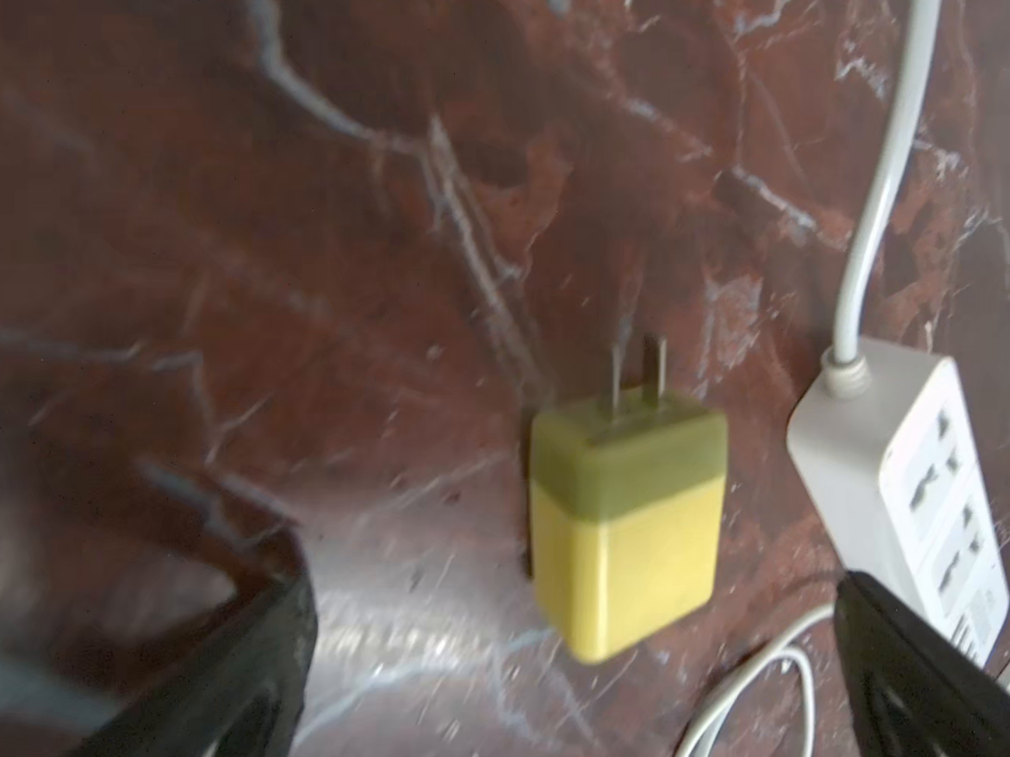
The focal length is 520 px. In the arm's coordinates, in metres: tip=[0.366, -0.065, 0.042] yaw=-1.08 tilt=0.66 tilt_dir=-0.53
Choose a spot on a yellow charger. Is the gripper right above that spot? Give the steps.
Yellow charger: at (623, 528)
Going straight down, the gripper lands at: (499, 523)
Offset right in the image ~ 0.014 m
Offset up in the image ~ 0.007 m
Image right, in the arm's axes = (cos(yaw), sin(yaw)) = (cos(-1.08), sin(-1.08)) = (0.471, -0.882)
Image up, in the arm's axes = (-sin(yaw), cos(yaw)) = (0.882, 0.471)
Move = offset right * image right + offset up * image up = 0.014 * (0.471, -0.882) + 0.007 * (0.882, 0.471) = (0.013, -0.009) m
Goal = tip + move = (0.366, -0.065) + (0.013, -0.009) = (0.379, -0.074) m
Length of the move = sqrt(0.013**2 + (-0.009)**2) = 0.016 m
Lined up (within 0.02 m)? 0.016 < 0.02, so yes
